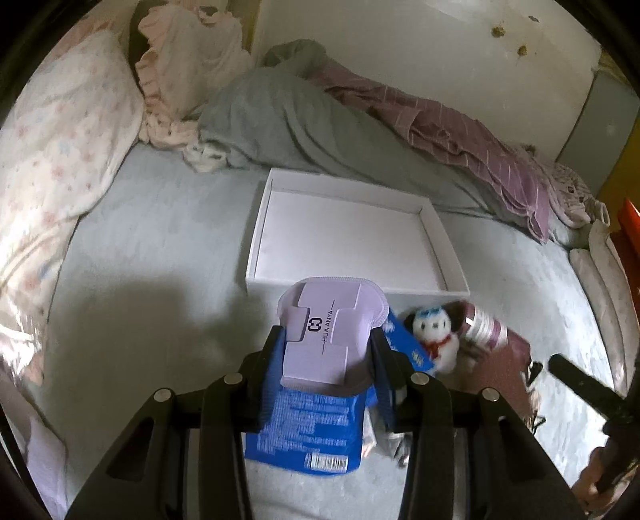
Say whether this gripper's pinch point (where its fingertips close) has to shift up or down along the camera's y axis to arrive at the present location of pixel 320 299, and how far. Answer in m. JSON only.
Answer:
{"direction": "up", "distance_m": 0.020}

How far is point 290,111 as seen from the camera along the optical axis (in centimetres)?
33.7

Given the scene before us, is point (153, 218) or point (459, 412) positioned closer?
point (459, 412)

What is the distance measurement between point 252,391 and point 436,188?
1.505 feet

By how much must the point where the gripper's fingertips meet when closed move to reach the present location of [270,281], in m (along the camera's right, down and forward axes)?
(-0.051, -0.022, 0.098)

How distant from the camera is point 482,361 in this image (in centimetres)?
22.9

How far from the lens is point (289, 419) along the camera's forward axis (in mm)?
171

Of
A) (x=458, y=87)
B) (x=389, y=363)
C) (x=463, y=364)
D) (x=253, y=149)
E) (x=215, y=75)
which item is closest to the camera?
(x=389, y=363)

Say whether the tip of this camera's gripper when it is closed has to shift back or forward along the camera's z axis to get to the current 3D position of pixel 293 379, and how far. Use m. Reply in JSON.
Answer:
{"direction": "back", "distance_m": 0.031}

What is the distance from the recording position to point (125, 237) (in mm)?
252

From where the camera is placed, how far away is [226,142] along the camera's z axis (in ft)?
1.148

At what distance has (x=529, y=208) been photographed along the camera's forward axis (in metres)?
0.430

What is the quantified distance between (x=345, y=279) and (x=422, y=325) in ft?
0.526

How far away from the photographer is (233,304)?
242 mm

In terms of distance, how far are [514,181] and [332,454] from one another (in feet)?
2.182

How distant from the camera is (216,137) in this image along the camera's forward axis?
34.5cm

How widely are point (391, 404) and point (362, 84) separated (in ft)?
2.682

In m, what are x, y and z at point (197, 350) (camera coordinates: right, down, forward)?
(-0.122, 0.078, 0.203)

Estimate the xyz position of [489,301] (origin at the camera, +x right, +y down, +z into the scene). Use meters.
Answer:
(0.265, 0.054, 0.330)

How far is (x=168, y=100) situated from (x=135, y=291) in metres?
0.515

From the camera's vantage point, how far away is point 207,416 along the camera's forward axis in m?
0.058

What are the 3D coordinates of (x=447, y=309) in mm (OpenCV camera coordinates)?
(154, 52, 278)

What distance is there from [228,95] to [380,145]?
0.942ft

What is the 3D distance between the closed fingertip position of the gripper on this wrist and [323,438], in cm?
10.1

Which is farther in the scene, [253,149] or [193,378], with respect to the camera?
[253,149]

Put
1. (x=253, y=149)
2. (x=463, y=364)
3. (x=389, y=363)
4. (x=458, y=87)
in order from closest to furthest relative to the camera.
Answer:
(x=389, y=363) → (x=463, y=364) → (x=253, y=149) → (x=458, y=87)

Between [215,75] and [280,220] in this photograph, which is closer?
[280,220]
